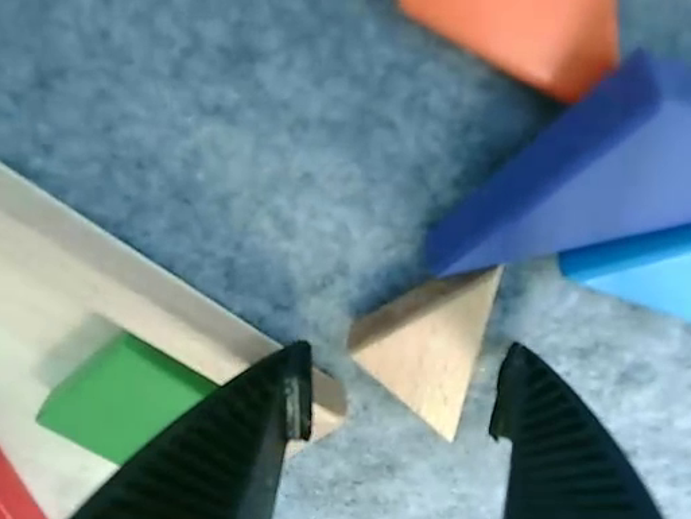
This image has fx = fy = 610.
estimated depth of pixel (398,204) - 10.3 centimeters
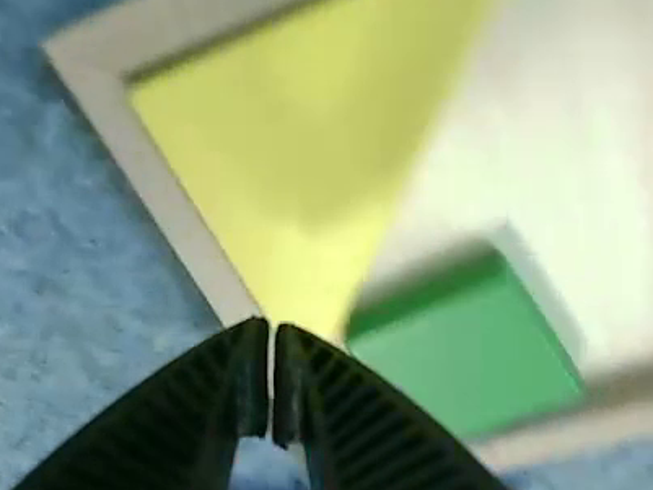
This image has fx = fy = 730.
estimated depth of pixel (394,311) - 14.7 centimeters
